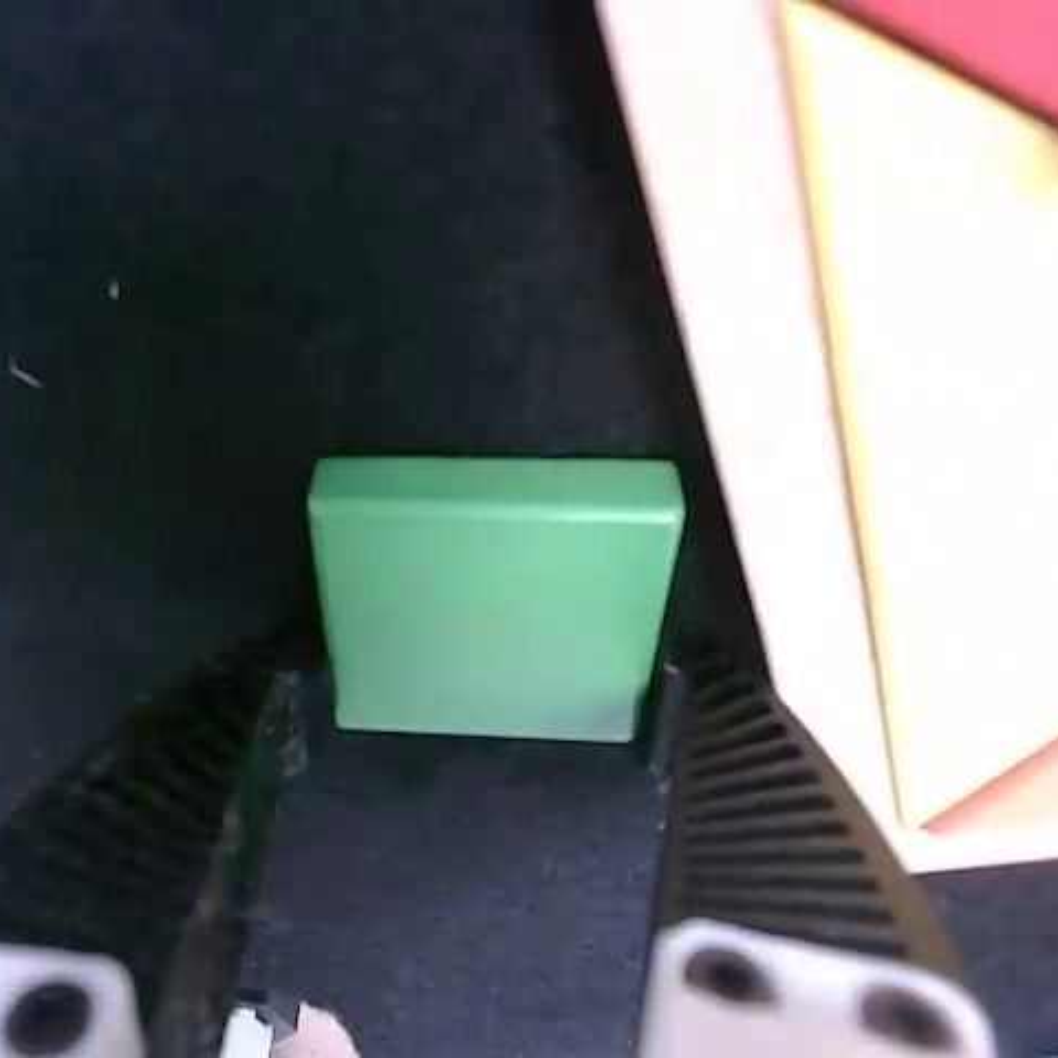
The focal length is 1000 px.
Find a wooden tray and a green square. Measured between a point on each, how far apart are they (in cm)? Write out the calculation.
Wooden tray: pixel (695, 331), depth ≈ 8.1 cm
Green square: pixel (492, 598), depth ≈ 10.5 cm
Offset in the image plane ≈ 2.7 cm
Depth offset = 10.5 - 8.1 = 2.4 cm
Straight-line distance = √(offset in the image plane² + depth offset²) = √(2.7² + 2.4²) = 3.6 cm
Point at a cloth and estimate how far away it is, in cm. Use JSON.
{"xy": [27, 221], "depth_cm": 8.8}
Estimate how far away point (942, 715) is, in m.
0.11
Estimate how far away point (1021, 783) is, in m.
0.12
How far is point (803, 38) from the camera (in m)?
0.07
